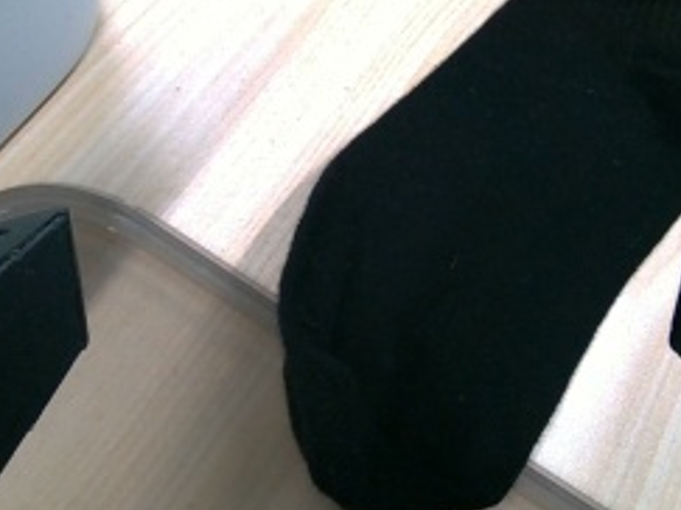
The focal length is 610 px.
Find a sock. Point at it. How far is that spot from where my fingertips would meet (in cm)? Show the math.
Where the fingertips would meet: at (387, 270), depth ≈ 11.4 cm
Sock: at (494, 205), depth ≈ 16.9 cm
Ahead = object depth − fingertip depth = 16.9 − 11.4 = 5.5 cm
Right of the fingertips ≈ 3.4 cm
Down from the fingertips ≈ -1.4 cm
Distance = √(ahead² + right² + down²) = √(5.5² + 3.4² + (-1.4)²) = 6.6 cm
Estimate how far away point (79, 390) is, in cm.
13.6
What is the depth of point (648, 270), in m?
0.170
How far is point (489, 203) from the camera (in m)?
0.169
